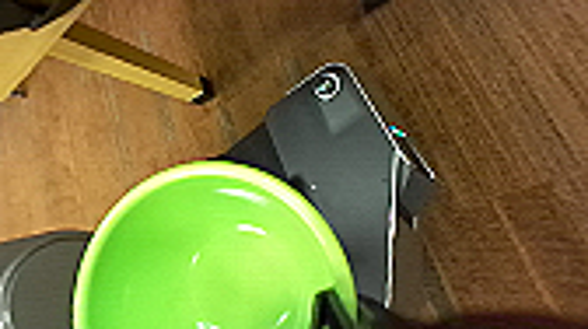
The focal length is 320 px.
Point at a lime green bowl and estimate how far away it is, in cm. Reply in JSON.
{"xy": [215, 253], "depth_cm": 18.5}
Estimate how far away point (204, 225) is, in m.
0.187
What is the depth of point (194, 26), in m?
1.263
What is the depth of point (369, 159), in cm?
57.8
